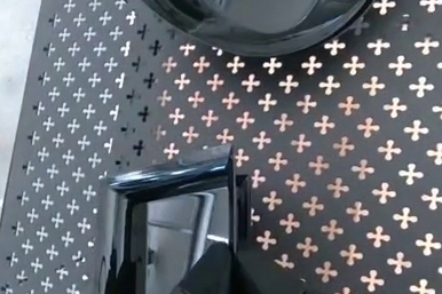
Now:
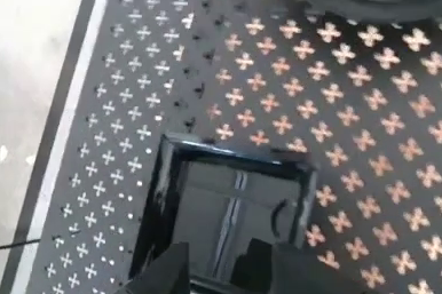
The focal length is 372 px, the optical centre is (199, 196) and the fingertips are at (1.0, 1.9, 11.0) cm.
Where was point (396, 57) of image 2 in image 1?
[316, 65]
